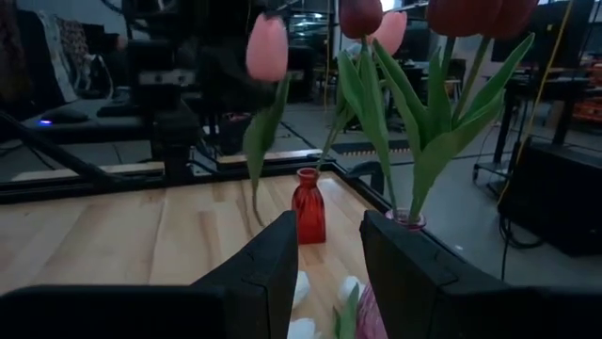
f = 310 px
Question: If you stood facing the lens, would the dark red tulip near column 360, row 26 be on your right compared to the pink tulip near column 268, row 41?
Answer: no

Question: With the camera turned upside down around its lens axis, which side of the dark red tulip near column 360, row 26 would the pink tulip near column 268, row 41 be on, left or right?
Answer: right

